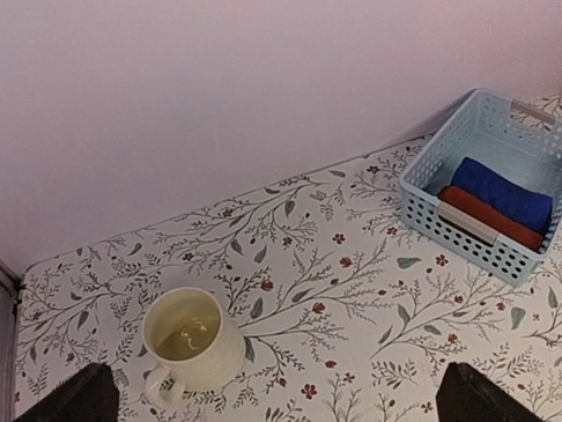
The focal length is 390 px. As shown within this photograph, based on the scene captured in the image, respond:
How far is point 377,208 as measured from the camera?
0.560 m

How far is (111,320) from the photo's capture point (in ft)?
1.620

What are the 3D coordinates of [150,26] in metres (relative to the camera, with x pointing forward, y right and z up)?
(0.399, -0.149, 0.210)

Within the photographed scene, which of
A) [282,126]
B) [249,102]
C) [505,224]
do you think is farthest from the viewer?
[282,126]

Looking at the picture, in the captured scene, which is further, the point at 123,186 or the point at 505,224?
the point at 123,186

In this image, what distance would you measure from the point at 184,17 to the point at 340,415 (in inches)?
18.62

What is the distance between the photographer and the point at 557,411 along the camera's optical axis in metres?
0.324

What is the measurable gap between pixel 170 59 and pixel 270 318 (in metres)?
0.336

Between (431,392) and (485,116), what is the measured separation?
0.468m

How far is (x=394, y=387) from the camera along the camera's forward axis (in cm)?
38.8

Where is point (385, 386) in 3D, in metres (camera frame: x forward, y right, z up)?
(0.390, 0.113, -0.192)

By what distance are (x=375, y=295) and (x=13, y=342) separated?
0.551 m

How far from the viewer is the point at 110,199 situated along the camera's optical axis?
0.548 meters

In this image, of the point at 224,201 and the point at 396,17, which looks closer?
the point at 396,17

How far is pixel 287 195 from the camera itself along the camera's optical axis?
604 millimetres

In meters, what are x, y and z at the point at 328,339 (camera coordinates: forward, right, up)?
(0.440, 0.056, -0.149)

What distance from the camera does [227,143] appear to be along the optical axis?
1.791 feet

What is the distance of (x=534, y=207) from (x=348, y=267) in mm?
258

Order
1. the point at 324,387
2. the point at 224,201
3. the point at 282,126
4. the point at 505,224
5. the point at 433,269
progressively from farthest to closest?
1. the point at 224,201
2. the point at 282,126
3. the point at 433,269
4. the point at 505,224
5. the point at 324,387

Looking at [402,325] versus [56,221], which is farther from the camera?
[56,221]

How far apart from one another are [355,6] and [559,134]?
385mm

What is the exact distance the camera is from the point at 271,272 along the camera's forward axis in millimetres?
514

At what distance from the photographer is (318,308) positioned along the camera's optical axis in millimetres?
469
